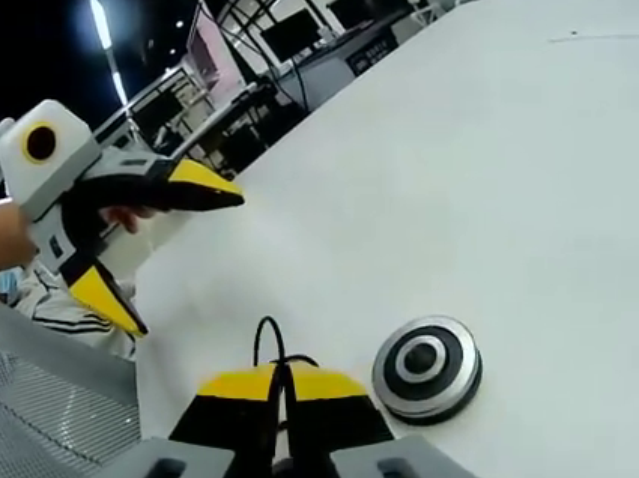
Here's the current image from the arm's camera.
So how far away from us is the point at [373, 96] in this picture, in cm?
Looks like 47.4 centimetres.
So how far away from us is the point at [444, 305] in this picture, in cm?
Looks like 14.5 centimetres.
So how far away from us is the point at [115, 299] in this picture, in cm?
Looks like 14.0 centimetres.
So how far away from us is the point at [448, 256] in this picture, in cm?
Looks like 16.6 centimetres.
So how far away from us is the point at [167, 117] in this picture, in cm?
Looks like 298.0 centimetres.
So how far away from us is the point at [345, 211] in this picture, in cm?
Looks like 26.5 centimetres.
